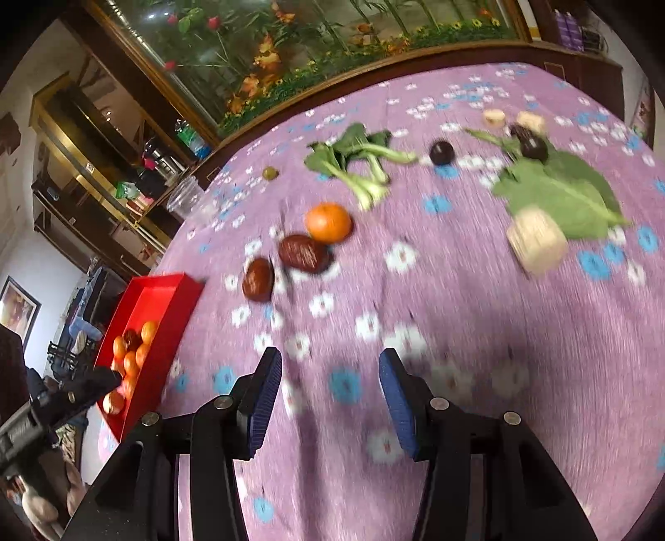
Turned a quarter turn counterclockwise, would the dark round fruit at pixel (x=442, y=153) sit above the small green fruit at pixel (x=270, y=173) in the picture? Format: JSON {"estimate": "yes"}
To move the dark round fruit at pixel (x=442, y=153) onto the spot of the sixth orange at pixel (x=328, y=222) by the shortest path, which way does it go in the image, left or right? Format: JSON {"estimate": "left"}
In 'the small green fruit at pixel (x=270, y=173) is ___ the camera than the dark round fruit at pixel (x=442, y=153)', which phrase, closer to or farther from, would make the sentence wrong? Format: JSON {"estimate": "closer to"}
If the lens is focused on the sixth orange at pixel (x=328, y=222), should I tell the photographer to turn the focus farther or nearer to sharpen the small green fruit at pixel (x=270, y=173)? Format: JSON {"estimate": "farther"}
